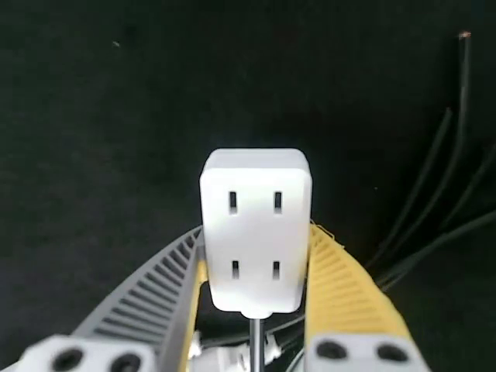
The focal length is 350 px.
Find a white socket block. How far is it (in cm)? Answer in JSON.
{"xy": [256, 190], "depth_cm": 9.4}
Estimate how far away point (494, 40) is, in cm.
10.9
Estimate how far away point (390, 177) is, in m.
0.123
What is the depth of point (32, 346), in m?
0.161
